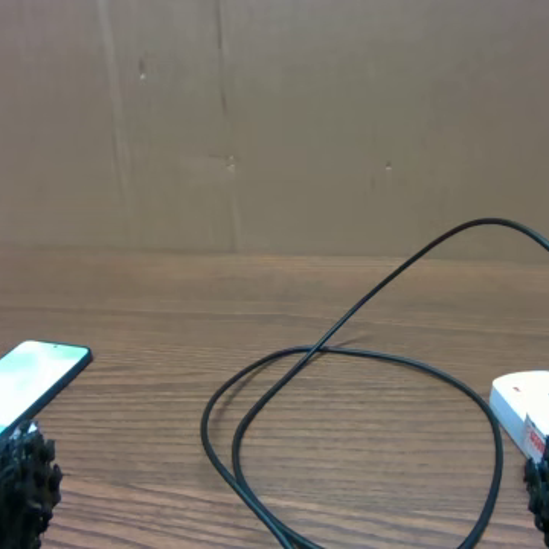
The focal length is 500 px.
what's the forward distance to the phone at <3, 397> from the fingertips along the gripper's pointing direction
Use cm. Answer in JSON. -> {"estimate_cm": 23.7}
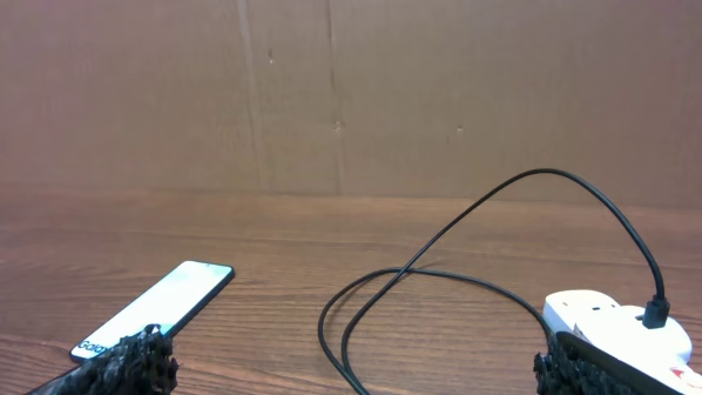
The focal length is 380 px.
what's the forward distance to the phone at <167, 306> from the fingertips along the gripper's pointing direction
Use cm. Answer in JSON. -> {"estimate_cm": 24.4}
